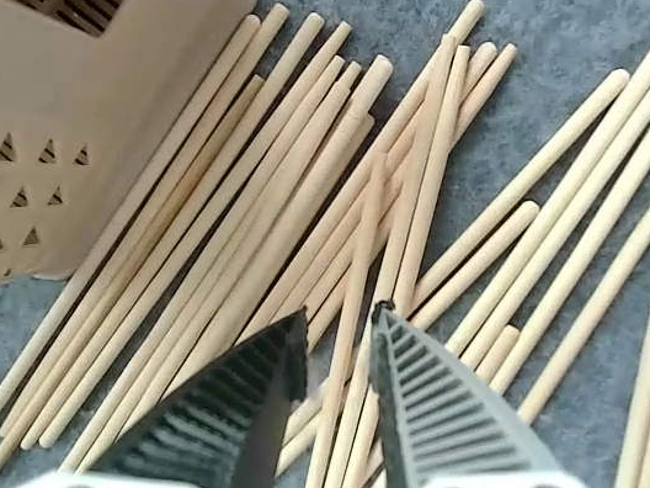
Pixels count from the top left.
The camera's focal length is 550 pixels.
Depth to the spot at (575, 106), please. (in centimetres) Approx. 17.0 centimetres.
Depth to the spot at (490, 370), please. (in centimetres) Approx. 17.7 centimetres.
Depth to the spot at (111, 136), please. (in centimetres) Approx. 17.7 centimetres.
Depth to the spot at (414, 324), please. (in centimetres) Approx. 18.1 centimetres.
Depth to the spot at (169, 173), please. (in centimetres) Approx. 19.5 centimetres.
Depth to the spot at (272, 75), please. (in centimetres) Approx. 18.4 centimetres.
